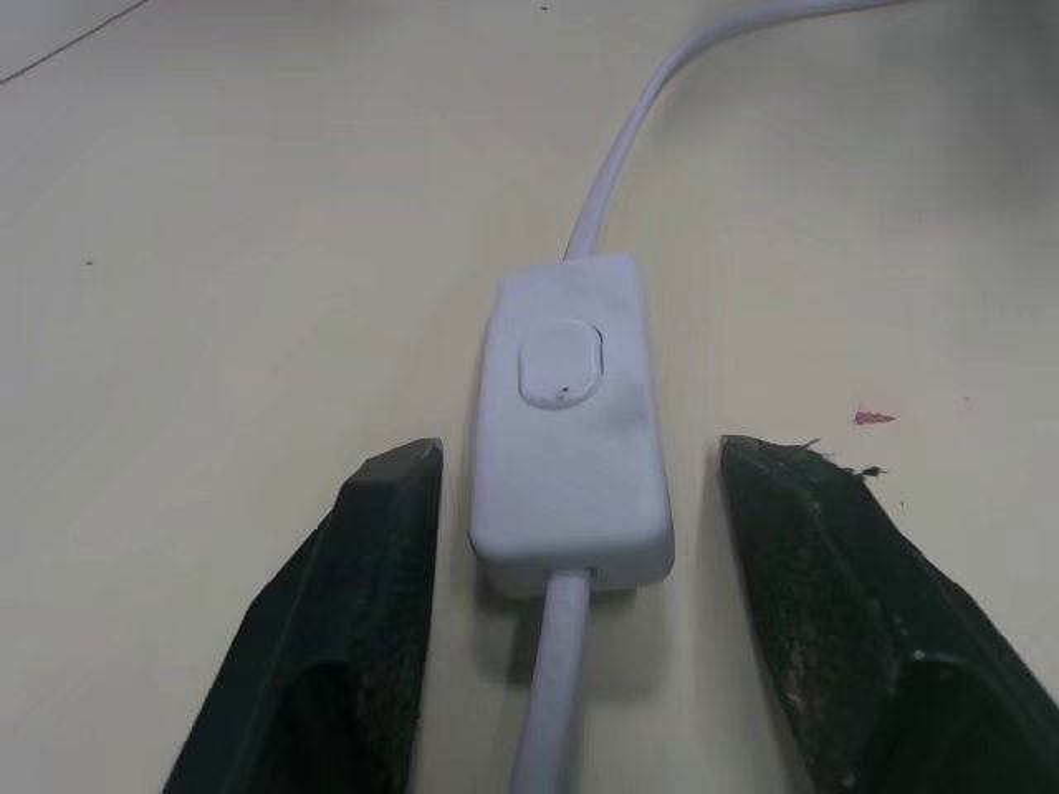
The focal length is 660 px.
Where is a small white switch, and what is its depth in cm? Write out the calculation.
Position in the image: (560, 356)
Opposite edges: (518, 364), (601, 364)
Size in pixels = 601 - 518 = 83 px
True size ≈ 1.2 cm
Distance = focal length × true size / size in pixels = 660 × 1.2 / 83 = 9.5 cm
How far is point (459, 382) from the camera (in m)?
0.12
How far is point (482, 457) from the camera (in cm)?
8.9
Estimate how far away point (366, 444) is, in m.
0.11
